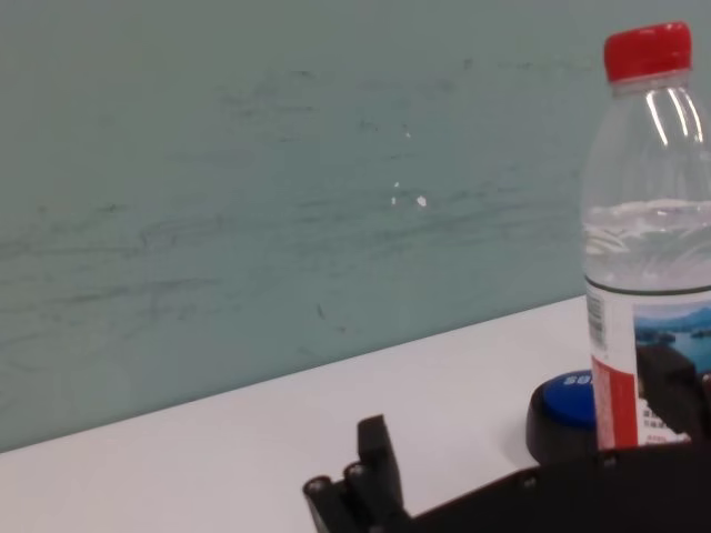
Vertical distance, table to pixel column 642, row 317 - 0.119 m
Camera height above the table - 0.219 m
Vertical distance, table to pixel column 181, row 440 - 0.000 m
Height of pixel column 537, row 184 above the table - 0.117 m
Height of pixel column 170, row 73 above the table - 0.250 m
